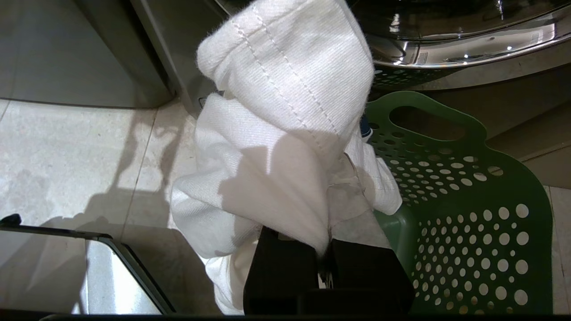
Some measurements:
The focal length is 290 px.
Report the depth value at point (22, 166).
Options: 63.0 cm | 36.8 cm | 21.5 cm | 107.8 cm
63.0 cm
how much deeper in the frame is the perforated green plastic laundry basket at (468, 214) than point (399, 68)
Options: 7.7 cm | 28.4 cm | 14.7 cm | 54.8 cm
14.7 cm
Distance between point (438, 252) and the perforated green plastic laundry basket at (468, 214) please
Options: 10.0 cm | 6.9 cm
10.0 cm
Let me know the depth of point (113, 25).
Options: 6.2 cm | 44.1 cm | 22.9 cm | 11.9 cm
44.1 cm
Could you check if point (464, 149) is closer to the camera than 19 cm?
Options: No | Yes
No
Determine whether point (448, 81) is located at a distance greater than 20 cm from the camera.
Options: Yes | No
Yes
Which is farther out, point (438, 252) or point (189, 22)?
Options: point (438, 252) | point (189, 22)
point (438, 252)
